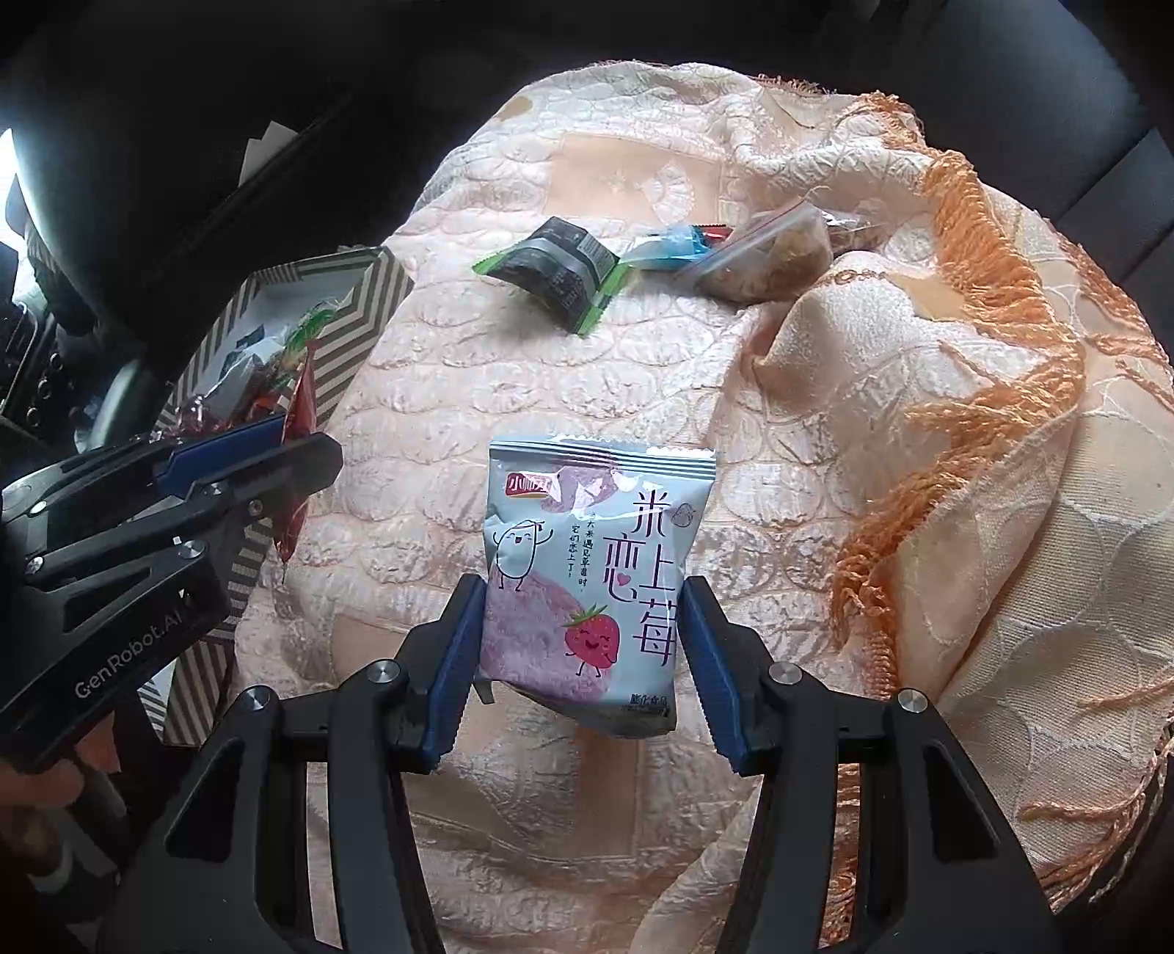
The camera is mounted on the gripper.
grip width for the pale strawberry packet at pixel [588, 525]: 5.0 cm
the pale strawberry packet at pixel [588, 525]-the green-edged dark packet at pixel [564, 266] closer to camera: the pale strawberry packet
depth at the quilted peach blanket at pixel [939, 505]: 8.9 cm
Euclidean distance the pale strawberry packet at pixel [588, 525] to the quilted peach blanket at pixel [939, 505]: 9.4 cm
